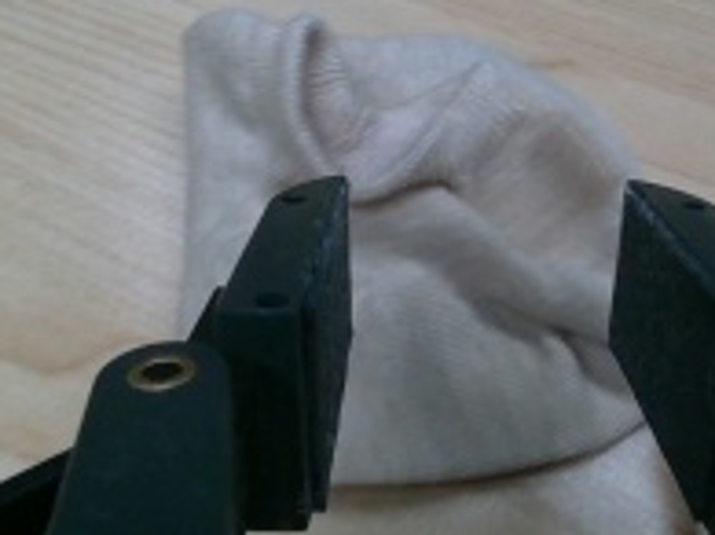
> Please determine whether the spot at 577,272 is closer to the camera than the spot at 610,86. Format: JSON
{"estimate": true}
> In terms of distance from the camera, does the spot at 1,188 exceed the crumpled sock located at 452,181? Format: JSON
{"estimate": true}
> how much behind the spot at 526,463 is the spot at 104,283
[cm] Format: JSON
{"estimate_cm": 2.4}
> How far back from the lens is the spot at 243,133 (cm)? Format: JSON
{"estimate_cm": 13.6}
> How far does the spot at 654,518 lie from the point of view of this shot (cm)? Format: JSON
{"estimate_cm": 13.0}
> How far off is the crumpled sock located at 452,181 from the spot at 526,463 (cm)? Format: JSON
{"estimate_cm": 4.8}
